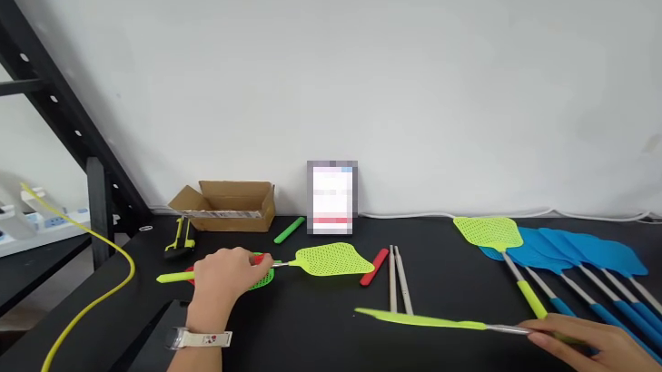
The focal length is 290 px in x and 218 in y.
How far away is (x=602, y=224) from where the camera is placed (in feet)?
1.897

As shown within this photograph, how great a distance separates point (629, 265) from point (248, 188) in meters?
0.636

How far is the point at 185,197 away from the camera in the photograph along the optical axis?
52.5 centimetres

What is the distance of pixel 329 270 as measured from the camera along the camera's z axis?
0.378m

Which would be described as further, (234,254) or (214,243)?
(214,243)

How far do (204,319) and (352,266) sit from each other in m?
0.202

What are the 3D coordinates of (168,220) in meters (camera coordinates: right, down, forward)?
(-0.315, 0.091, 0.558)

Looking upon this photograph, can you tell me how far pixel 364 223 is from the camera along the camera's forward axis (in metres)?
0.543

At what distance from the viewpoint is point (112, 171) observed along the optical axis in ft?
1.636

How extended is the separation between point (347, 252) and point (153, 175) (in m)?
0.398

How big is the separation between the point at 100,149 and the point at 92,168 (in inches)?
1.77

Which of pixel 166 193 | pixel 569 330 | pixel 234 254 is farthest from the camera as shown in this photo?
pixel 166 193

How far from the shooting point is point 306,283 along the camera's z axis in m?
0.382

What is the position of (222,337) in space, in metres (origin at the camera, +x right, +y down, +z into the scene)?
(-0.106, 0.194, 0.253)

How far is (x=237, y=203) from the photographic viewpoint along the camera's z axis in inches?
22.61

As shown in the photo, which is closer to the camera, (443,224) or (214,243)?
(214,243)

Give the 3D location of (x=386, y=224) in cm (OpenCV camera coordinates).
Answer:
(10.4, 9.7, 53.7)

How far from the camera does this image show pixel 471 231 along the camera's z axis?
0.496m

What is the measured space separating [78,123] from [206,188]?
0.678 feet

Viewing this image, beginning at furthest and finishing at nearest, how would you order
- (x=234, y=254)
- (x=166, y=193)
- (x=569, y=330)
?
(x=166, y=193) → (x=234, y=254) → (x=569, y=330)

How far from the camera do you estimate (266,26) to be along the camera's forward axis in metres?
0.446

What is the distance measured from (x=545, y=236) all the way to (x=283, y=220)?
1.533 ft

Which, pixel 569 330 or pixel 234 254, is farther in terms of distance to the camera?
pixel 234 254
